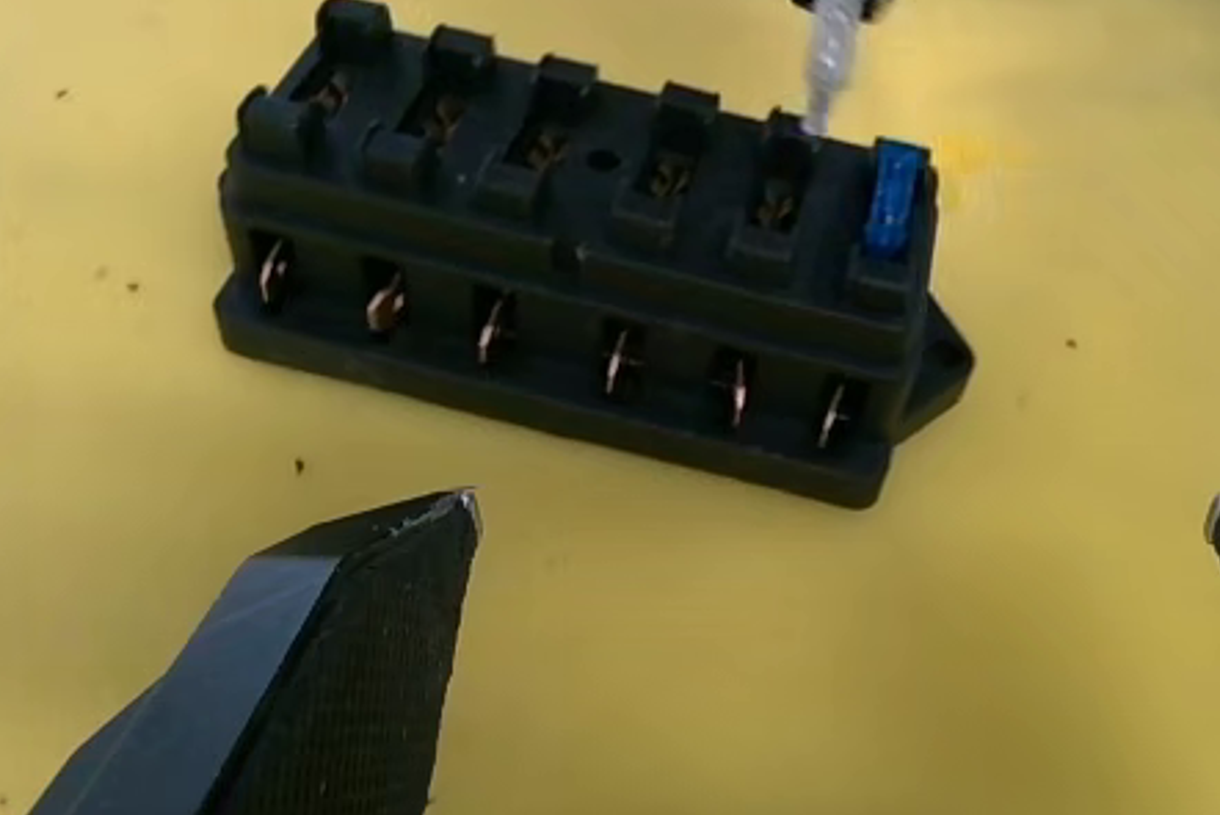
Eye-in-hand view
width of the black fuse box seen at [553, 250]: 5.0 cm
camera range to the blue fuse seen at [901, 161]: 14.2 cm
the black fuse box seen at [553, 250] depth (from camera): 14.0 cm
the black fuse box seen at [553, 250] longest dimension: 10.4 cm
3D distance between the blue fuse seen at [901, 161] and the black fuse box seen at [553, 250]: 4.7 cm
